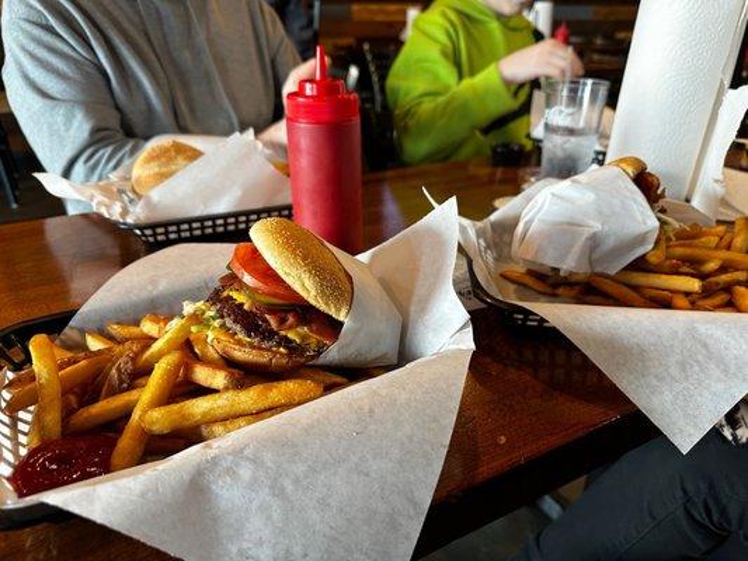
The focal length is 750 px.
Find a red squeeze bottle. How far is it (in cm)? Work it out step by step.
Pixel: (326, 159)
Edge pixels: (317, 46), (336, 246)
Apparent span = sqrt((336 - 317)^2 + (246 - 46)^2) = 201 px
Actual span: about 16.8 cm
Depth = focal length * actual span / apparent span = 750 * 16.8 / 201 = 62.7 cm
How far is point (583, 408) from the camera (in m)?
0.524
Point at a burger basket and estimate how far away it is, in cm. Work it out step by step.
Pixel: (202, 226)
Edge pixels: (118, 226), (289, 215)
Apparent span = sqrt((289 - 118)^2 + (226 - 215)^2) = 171 px
Actual span: about 17.1 cm
Depth = focal length * actual span / apparent span = 750 * 17.1 / 171 = 75.0 cm
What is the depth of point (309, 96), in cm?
61.4
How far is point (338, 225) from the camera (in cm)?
65.8
